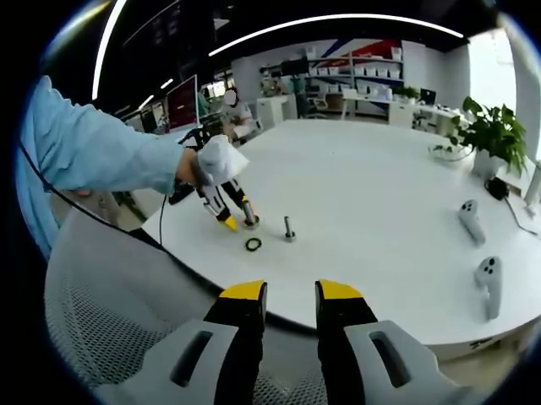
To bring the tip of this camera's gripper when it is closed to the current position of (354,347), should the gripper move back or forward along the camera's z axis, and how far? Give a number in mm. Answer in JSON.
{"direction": "back", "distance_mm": 83}

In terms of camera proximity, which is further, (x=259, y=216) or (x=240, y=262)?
(x=259, y=216)

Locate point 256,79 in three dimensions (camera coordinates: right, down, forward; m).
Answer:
(-0.896, -4.041, 4.806)

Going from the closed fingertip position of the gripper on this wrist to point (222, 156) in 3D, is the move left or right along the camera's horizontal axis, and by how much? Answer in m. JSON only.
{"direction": "left", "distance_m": 0.099}

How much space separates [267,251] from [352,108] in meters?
5.548

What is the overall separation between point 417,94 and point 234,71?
17.854ft

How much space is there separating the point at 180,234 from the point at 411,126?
3.201m

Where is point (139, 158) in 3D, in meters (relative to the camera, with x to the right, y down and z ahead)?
(-0.241, -0.074, 0.218)

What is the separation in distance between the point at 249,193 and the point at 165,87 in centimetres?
597.9

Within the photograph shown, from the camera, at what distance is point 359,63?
142.27 inches

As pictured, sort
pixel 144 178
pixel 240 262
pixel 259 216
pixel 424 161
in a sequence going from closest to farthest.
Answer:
pixel 144 178, pixel 240 262, pixel 259 216, pixel 424 161

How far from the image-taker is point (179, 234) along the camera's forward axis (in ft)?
1.361

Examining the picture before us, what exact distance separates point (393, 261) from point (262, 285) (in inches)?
10.76

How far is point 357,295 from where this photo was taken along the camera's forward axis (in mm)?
85

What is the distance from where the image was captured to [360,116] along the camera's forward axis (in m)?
4.409

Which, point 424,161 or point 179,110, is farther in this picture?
point 179,110

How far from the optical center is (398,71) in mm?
3111

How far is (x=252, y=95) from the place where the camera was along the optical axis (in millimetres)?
5084

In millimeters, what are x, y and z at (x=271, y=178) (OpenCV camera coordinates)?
(-38, -77, 564)

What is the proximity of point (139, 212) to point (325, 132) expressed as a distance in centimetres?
291.2

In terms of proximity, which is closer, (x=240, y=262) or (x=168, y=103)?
(x=240, y=262)

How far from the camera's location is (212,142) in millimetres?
233

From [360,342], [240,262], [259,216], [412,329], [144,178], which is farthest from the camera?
[259,216]

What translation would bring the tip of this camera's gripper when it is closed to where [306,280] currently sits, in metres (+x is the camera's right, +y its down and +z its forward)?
(0.026, 0.074, 0.148)

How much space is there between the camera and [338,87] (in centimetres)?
442.5

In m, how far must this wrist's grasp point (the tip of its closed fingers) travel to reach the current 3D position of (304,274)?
0.173

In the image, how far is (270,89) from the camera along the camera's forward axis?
4.127 m
